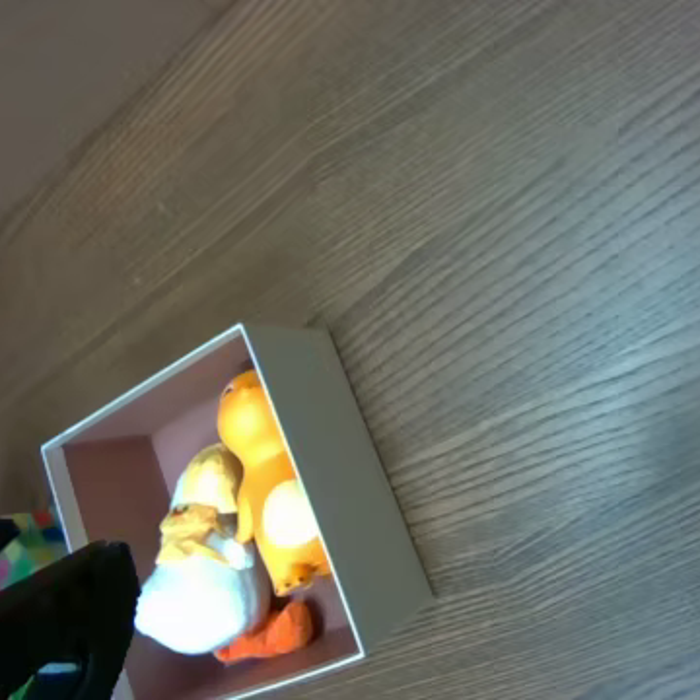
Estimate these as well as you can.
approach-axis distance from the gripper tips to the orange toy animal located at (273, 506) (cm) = 22.6
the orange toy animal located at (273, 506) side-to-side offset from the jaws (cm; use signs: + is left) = 9.1
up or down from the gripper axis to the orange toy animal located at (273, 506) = down
